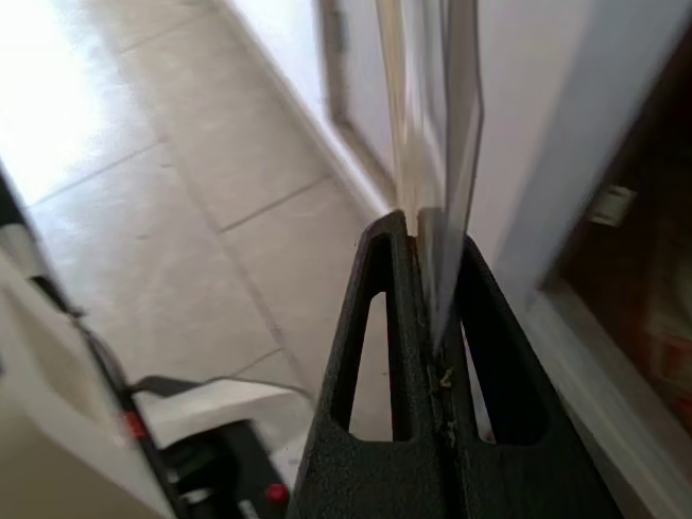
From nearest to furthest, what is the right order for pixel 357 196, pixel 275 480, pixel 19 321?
pixel 19 321 < pixel 275 480 < pixel 357 196

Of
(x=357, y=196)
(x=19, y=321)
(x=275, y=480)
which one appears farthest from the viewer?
(x=357, y=196)

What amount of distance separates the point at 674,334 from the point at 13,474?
0.392 m

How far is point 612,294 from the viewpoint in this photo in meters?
0.459

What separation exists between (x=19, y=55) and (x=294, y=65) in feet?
2.313

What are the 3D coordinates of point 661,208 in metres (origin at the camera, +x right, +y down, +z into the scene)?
(0.228, -0.036, 0.486)

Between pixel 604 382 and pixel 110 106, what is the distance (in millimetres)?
1375

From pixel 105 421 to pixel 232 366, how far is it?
887 millimetres

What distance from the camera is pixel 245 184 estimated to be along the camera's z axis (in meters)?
1.453

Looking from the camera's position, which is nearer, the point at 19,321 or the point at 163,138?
the point at 19,321

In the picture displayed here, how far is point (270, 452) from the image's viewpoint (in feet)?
3.476

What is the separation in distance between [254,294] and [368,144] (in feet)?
1.215

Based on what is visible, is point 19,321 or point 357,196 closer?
point 19,321

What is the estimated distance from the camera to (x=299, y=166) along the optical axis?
1459 mm

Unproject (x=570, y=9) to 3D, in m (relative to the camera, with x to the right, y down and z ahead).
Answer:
(0.187, -0.208, 0.561)

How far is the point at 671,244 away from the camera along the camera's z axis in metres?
0.466

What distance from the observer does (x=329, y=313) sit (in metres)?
1.325

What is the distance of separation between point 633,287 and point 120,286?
1130 mm

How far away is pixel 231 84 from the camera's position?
5.061 feet

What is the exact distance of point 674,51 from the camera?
0.240 metres

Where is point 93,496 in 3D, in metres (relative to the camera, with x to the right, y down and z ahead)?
(-0.127, 0.119, 0.345)

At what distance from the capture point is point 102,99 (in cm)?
154.9

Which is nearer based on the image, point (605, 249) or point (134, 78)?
point (605, 249)
